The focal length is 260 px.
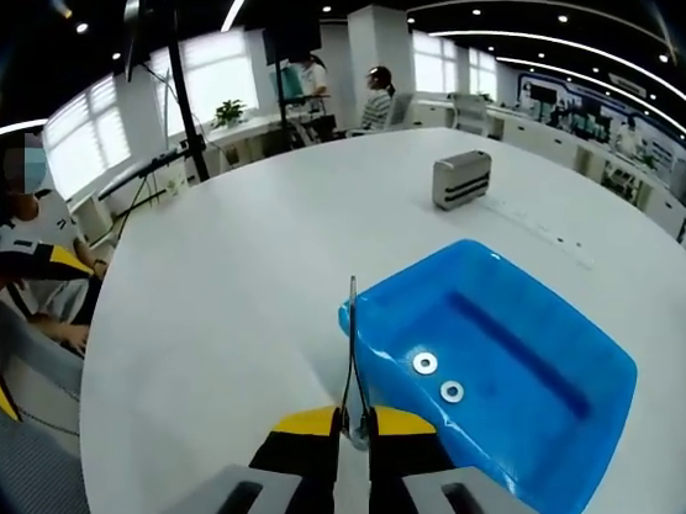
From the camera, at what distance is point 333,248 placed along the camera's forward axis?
0.904 ft

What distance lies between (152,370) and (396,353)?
20.4 cm

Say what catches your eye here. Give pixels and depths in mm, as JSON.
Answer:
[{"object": "blue container", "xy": [517, 392], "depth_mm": 124}, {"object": "grey metal block", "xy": [463, 176], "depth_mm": 304}]

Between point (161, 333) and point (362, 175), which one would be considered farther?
point (362, 175)

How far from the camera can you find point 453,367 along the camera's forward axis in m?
0.149

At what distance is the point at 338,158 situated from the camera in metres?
0.571

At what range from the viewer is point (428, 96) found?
4.621 metres

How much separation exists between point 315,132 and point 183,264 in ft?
7.398

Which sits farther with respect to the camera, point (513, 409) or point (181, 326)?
point (181, 326)

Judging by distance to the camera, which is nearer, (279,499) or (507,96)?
(279,499)

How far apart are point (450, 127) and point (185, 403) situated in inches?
123.90

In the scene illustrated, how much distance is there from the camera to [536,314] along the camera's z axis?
0.136m

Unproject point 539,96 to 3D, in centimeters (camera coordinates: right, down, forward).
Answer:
(353.7, -310.4, 308.4)

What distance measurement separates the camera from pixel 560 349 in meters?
0.119

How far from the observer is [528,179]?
434mm

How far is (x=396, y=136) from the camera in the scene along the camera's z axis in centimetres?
75.3

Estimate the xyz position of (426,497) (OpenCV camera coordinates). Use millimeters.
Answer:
(19, 55, 38)

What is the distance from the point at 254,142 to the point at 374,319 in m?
2.694
